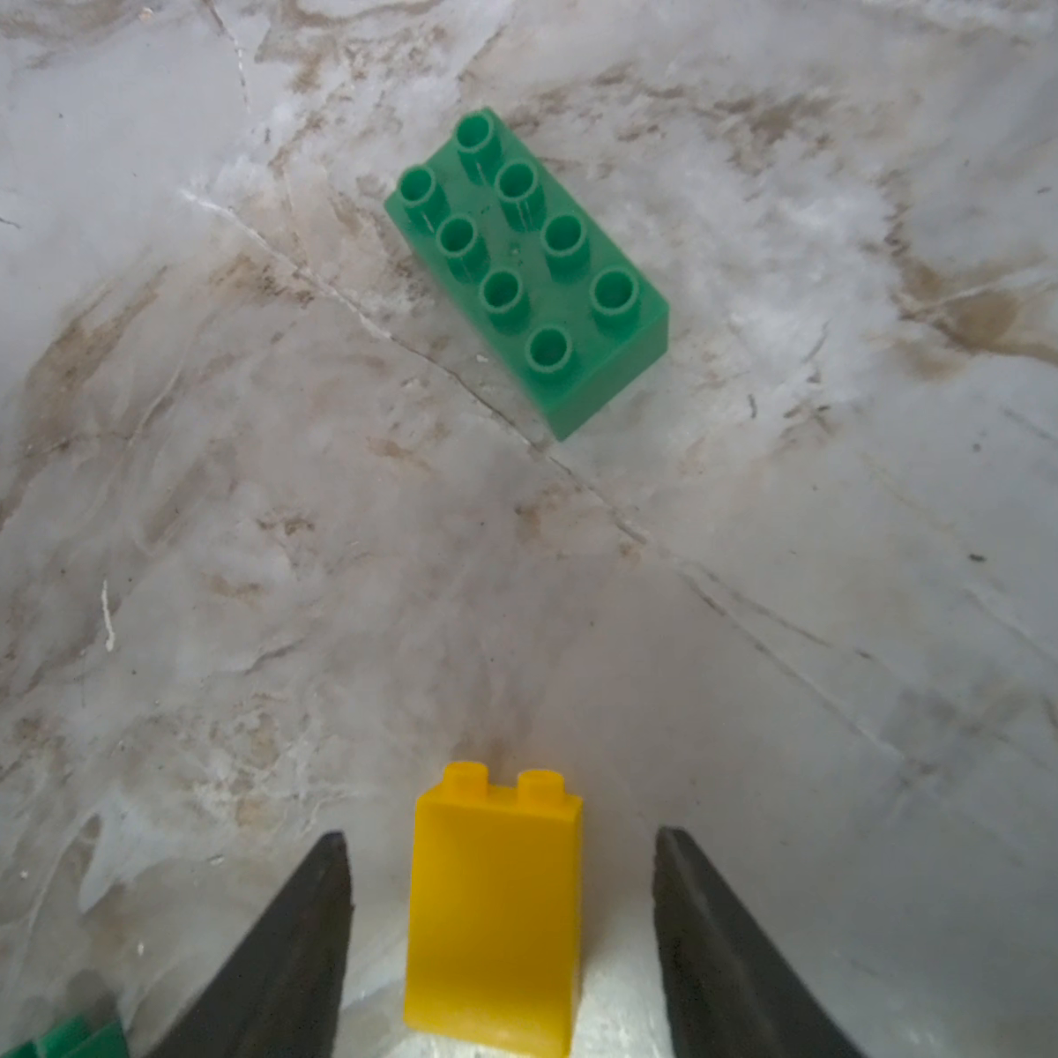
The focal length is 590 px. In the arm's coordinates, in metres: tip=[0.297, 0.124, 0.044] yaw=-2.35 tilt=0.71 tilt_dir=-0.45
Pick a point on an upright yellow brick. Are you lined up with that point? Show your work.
Upright yellow brick: at (496, 918)
Spot straight below the gripper: (532, 835)
Error right in the picture ≈ -0.007 m
Error up in the picture ≈ -0.014 m
Picture right, in the arm's axes = (cos(yaw), sin(yaw)) = (cos(-2.35), sin(-2.35)) = (-0.703, -0.711)
Picture up, in the arm's axes = (-sin(yaw), cos(yaw)) = (0.711, -0.703)
Move = error right · picture right + error up · picture up = -0.007 · (-0.703, -0.711) + (-0.014) · (0.711, -0.703) = (-0.005, 0.015) m
New position = tip + move = (0.297, 0.124) + (-0.005, 0.015) = (0.292, 0.139) m
Length of the move = √((-0.005)² + 0.015²) = 0.016 m
Lined up (within 0.02 m)? 0.016 < 0.02, so yes
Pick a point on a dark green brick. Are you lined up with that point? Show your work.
Dark green brick: at (534, 270)
Spot straight below the gripper: (532, 835)
Error right in the picture ≈ 0.002 m
Error up in the picture ≈ 0.105 m
Picture right, in the arm's axes = (cos(yaw), sin(yaw)) = (cos(-2.35), sin(-2.35)) = (-0.703, -0.711)
Picture up, in the arm's axes = (-sin(yaw), cos(yaw)) = (0.711, -0.703)
Move = error right · picture right + error up · picture up = 0.002 · (-0.703, -0.711) + 0.105 · (0.711, -0.703) = (0.073, -0.075) m
New position = tip + move = (0.297, 0.124) + (0.073, -0.075) = (0.370, 0.049) m
Length of the move = √(0.073² + (-0.075)²) = 0.105 m
Lined up (within 0.02 m)? 0.105 ≥ 0.02, so no
